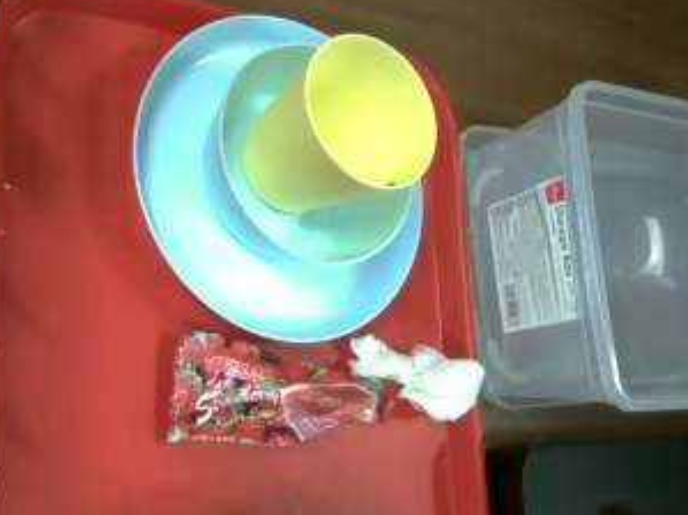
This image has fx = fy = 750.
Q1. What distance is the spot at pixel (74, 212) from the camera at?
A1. approximately 355 millimeters

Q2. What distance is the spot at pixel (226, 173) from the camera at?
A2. approximately 387 millimeters

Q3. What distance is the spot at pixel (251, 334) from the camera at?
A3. approximately 400 millimeters

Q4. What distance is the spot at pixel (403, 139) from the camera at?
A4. approximately 367 millimeters

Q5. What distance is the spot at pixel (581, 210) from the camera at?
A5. approximately 422 millimeters

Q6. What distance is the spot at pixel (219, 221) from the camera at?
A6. approximately 395 millimeters

